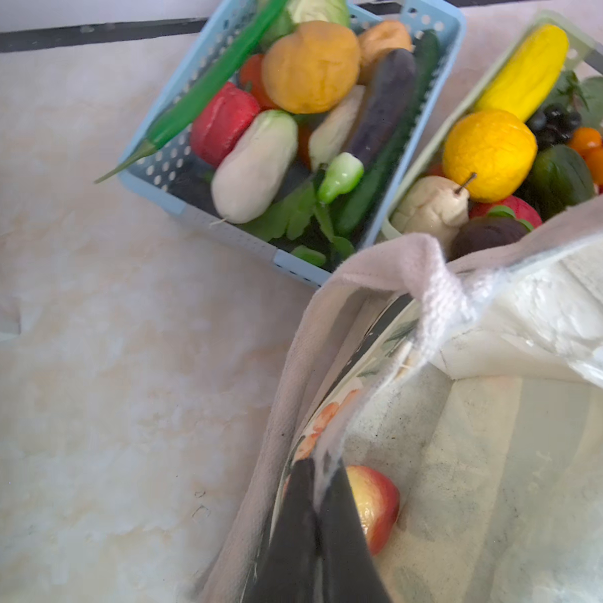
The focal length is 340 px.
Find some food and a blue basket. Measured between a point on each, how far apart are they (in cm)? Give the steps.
Food: pixel (309, 68), depth ≈ 28.2 cm
Blue basket: pixel (209, 48), depth ≈ 30.3 cm
Offset across the image ≈ 9.5 cm
Depth offset = 30.3 - 28.2 = 2.1 cm
Straight-line distance = √(offset across the image² + depth offset²) = √(9.5² + 2.1²) = 9.7 cm
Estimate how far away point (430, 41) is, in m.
0.335
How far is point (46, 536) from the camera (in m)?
0.280
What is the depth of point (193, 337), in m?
0.324
